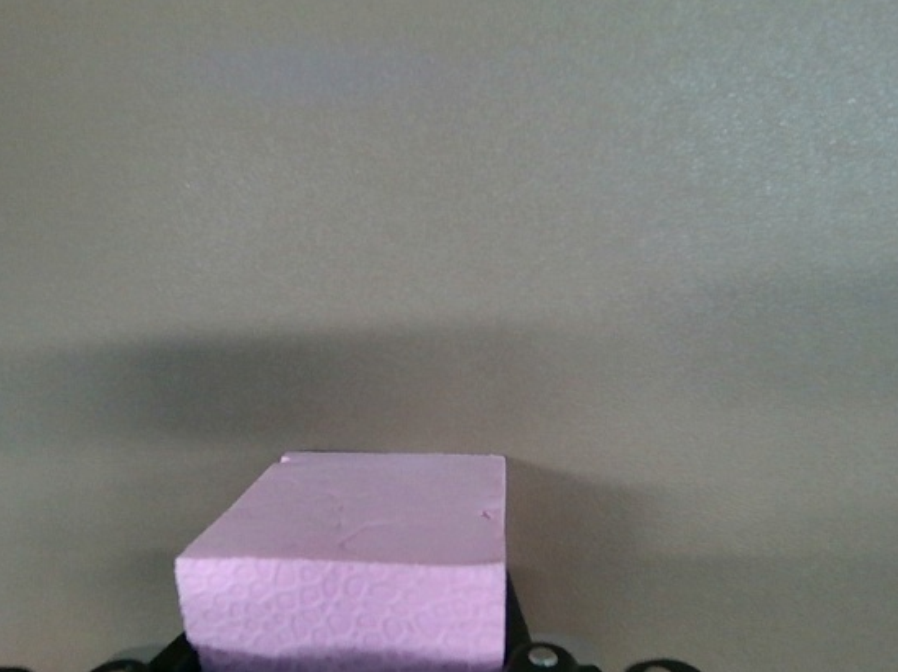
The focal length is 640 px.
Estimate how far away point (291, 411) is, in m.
0.176
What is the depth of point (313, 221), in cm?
16.6
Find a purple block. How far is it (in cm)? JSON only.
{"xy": [341, 594], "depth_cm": 10.6}
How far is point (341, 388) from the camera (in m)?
0.172
